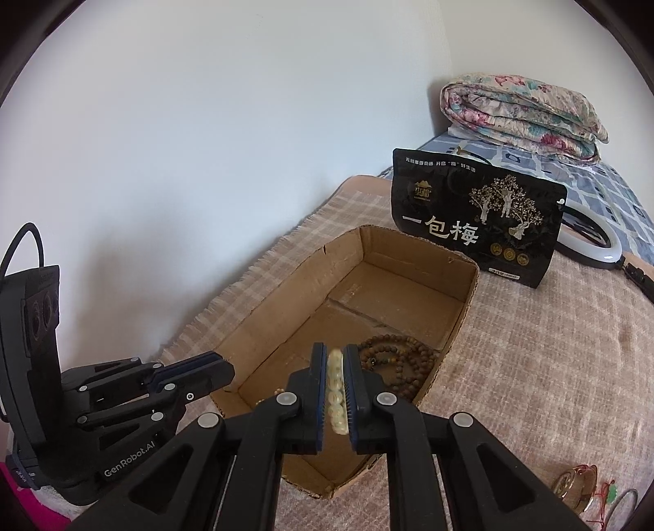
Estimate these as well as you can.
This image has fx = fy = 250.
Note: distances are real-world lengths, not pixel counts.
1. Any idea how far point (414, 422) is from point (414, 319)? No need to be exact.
approximately 0.22 m
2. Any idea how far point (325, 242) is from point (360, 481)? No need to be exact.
approximately 0.35 m
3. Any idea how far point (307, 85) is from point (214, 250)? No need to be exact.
approximately 0.36 m
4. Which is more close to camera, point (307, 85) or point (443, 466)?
point (443, 466)
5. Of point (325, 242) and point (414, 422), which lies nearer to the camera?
point (414, 422)
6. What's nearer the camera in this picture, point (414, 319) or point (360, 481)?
point (360, 481)
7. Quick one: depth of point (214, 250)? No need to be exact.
approximately 0.37 m
